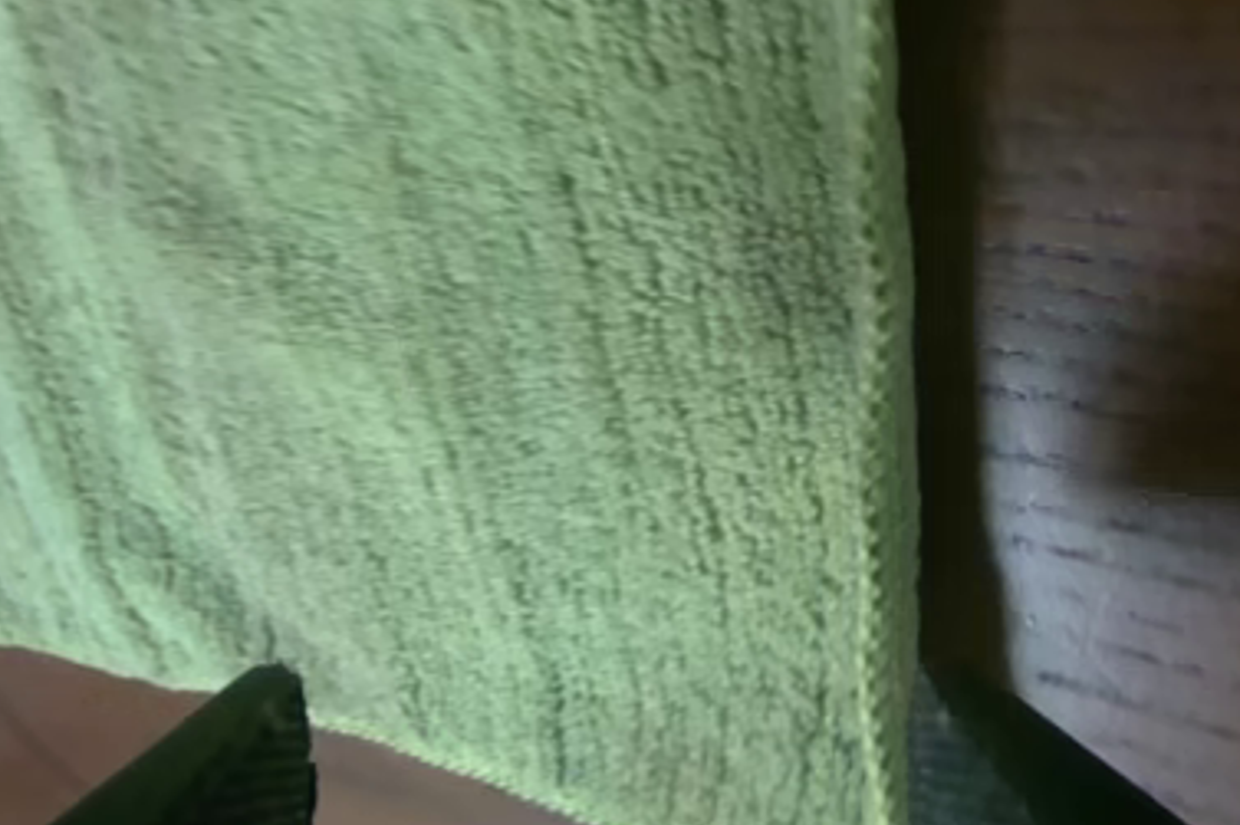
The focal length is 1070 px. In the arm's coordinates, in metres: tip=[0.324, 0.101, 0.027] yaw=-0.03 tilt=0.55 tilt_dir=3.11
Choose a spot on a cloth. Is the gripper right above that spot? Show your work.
Cloth: pixel (281, 113)
Spot straight below the gripper: (764, 546)
Error right in the picture ≈ -0.073 m
Error up in the picture ≈ 0.042 m
Picture right, in the arm's axes = (cos(yaw), sin(yaw)) = (cos(-0.03), sin(-0.03)) = (1.000, -0.030)
Picture up, in the arm's axes = (-sin(yaw), cos(yaw)) = (0.030, 1.000)
Move = error right × picture right + error up × picture up = -0.073 × (1.000, -0.030) + 0.042 × (0.030, 1.000) = (-0.072, 0.044) m
Target = tip + move = (0.324, 0.101) + (-0.072, 0.044) = (0.252, 0.145) m
Distance to move = √((-0.072)² + 0.044²) = 0.084 m
Lined up (within 0.02 m)? 0.084 ≥ 0.02, so no
